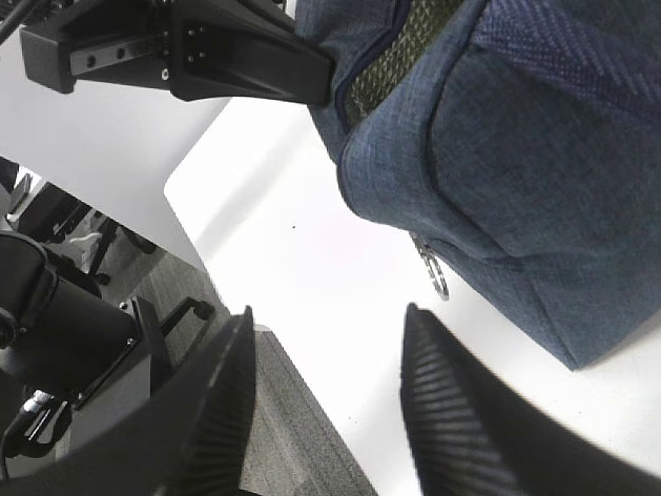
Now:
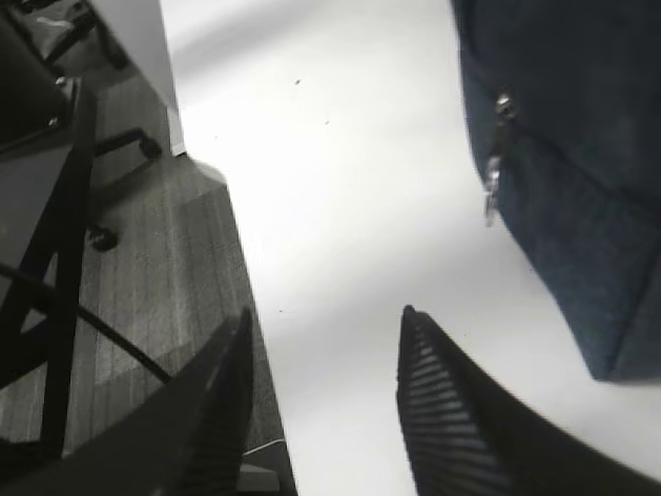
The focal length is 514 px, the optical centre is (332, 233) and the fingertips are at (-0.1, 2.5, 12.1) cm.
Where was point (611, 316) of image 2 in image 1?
[542, 327]
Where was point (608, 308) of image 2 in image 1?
[538, 323]
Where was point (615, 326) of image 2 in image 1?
[549, 332]
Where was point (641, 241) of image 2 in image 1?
[517, 280]
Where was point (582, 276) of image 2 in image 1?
[514, 309]
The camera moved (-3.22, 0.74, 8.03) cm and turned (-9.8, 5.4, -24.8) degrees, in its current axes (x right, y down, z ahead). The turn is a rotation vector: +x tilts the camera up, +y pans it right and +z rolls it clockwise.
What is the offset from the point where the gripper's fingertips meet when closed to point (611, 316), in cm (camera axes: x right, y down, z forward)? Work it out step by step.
In image 1: (542, 327)
Lens distortion: small
Corrected for the turn = (542, 327) rotated by (9.8, -5.4, 24.8) degrees = (447, 304)
Shift in x = 447 - 611 = -164 px
Pixels from centre = 447 - 332 = 115 px
Depth = (focal length * move right - pixels from centre * move ahead) / shift = (514 * (-3.22) - 115 * 8.03) / (-164) = (-1655.08 - 923.45) / (-164) = -2578.53 / (-164) = 15.7 cm
Right of the camera = (x - centre x) * depth / focal length = (611 - 332) * 15.7 / 514 = 8.5 cm
Down from the camera = (y - centre y) * depth / focal length = (316 - 233) * 15.7 / 514 = 2.5 cm
From the fingertips = (right, down, depth) - fingertips = (8.5, 2.5, 15.7) - (-0.1, 2.5, 12.1) = (8.6, 0.0, 3.6) cm
Would closing now pinch that exact spot? no
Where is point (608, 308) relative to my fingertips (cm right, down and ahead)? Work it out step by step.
In image 1: (538, 323)
Lens distortion: small
Corrected for the turn = (538, 323) rotated by (9.8, -5.4, 24.8) degrees = (445, 299)
Shift in x = 445 - 608 = -163 px
Pixels from centre = 445 - 332 = 113 px
Depth = (focal length * move right - pixels from centre * move ahead) / shift = (514 * (-3.22) - 113 * 8.03) / (-163) = (-1655.08 - 907.39) / (-163) = -2562.47 / (-163) = 15.7 cm
Right of the camera = (x - centre x) * depth / focal length = (608 - 332) * 15.7 / 514 = 8.4 cm
Down from the camera = (y - centre y) * depth / focal length = (308 - 233) * 15.7 / 514 = 2.3 cm
From the fingertips = (right, down, depth) - fingertips = (8.4, 2.3, 15.7) - (-0.1, 2.5, 12.1) = (8.5, -0.2, 3.6) cm
Would closing now pinch that exact spot? no
